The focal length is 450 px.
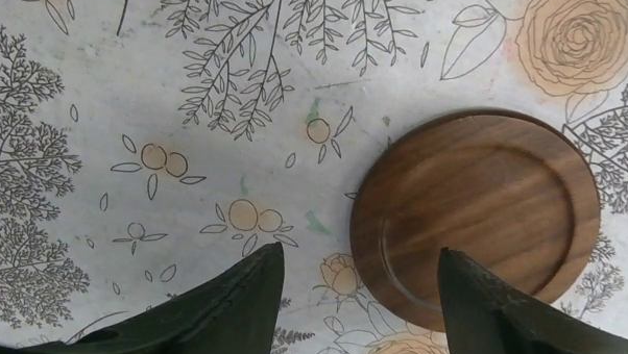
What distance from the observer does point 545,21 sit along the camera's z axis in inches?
5.27

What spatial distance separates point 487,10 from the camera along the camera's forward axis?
5.32 inches

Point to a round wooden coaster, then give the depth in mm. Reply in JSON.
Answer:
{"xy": [476, 216], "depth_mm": 154}

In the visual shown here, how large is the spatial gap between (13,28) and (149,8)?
4.4 centimetres

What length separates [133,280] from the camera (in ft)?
0.61

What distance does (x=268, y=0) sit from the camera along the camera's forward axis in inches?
5.58

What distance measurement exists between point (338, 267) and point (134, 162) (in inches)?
3.26

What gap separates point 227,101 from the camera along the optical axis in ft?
0.51

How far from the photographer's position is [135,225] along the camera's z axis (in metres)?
0.17

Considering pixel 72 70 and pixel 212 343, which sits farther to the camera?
pixel 72 70

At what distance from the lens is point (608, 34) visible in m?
0.13

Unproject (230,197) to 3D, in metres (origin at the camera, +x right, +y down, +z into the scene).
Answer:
(-0.030, 0.008, 0.167)

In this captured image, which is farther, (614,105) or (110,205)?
(110,205)

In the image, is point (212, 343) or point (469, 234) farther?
point (469, 234)

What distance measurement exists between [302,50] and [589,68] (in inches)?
3.66

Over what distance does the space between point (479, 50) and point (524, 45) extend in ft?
0.05

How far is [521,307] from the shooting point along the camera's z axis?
8.6 centimetres

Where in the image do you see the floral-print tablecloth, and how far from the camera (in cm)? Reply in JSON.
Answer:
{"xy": [131, 106], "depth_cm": 15.9}

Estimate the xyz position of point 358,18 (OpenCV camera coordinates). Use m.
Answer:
(0.014, -0.049, 0.140)
